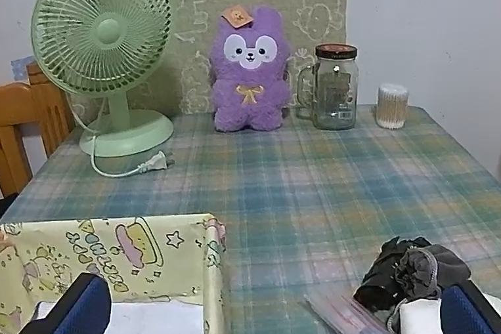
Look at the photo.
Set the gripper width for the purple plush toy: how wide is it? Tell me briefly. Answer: Probably around 12.4 cm.
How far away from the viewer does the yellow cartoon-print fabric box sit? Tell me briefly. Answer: About 31.3 cm.
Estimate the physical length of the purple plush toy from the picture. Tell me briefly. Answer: About 18.4 cm, I think.
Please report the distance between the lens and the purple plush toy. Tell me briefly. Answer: About 66.7 cm.
